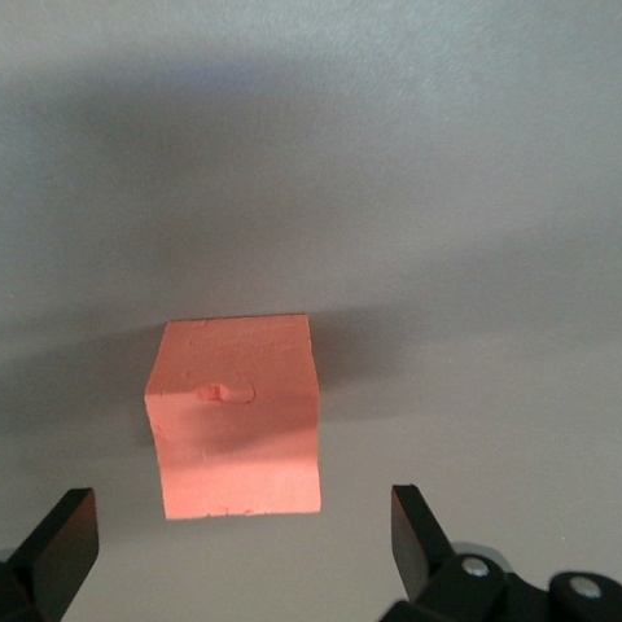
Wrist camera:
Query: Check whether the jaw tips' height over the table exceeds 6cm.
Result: Yes
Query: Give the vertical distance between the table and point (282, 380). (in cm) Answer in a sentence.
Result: Point (282, 380) is 4.8cm above the table.
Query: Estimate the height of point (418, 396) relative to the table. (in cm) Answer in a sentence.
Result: Relative to the table, the height of point (418, 396) is 0.0cm.
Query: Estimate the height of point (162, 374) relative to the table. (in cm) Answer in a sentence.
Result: Point (162, 374) is 4.2cm above the table.
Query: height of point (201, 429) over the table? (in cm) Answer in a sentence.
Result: Measured up from the table, point (201, 429) is at 5.6cm.
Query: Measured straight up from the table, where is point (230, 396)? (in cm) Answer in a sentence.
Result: Point (230, 396) is 5.5cm above the table.
